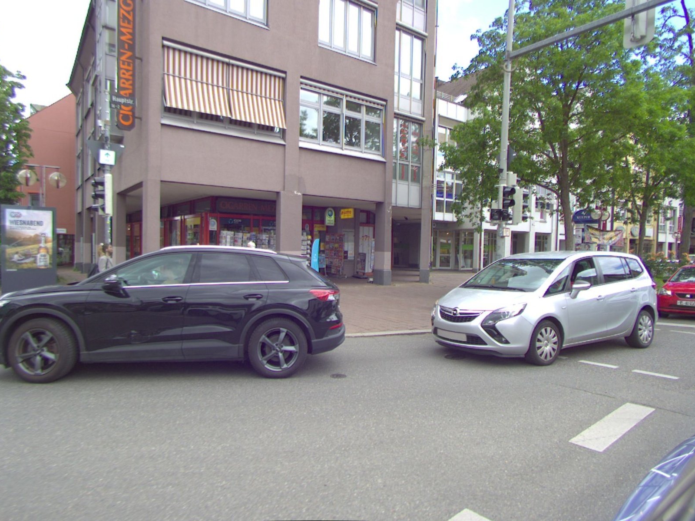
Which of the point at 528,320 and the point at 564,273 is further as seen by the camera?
the point at 564,273

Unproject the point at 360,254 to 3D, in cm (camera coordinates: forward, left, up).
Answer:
(2073, -59, 30)

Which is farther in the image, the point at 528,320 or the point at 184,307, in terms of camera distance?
the point at 528,320

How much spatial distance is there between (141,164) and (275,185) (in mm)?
4224

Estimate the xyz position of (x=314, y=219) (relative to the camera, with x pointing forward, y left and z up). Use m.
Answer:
(20.13, 1.56, 1.83)

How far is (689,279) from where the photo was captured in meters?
12.5

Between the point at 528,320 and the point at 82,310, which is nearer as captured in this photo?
the point at 82,310

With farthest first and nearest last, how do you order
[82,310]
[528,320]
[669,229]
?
1. [669,229]
2. [528,320]
3. [82,310]

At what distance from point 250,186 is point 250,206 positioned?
293 centimetres

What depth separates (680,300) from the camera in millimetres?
12125

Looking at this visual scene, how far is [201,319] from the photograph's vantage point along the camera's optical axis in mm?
5140

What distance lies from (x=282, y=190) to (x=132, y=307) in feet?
33.0

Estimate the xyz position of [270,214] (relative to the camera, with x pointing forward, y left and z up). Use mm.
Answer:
(17691, 3203, 1848)

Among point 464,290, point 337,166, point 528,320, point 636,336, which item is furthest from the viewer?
point 337,166

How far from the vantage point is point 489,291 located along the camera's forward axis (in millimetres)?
6719

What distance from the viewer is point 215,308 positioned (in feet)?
16.9

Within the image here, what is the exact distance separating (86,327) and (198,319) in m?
1.29

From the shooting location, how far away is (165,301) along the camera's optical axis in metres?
5.09

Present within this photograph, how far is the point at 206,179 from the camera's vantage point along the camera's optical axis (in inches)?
510

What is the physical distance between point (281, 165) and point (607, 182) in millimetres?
11990

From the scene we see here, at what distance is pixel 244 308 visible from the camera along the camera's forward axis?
524cm

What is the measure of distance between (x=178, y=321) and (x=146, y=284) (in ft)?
2.16

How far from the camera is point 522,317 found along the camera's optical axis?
6178mm
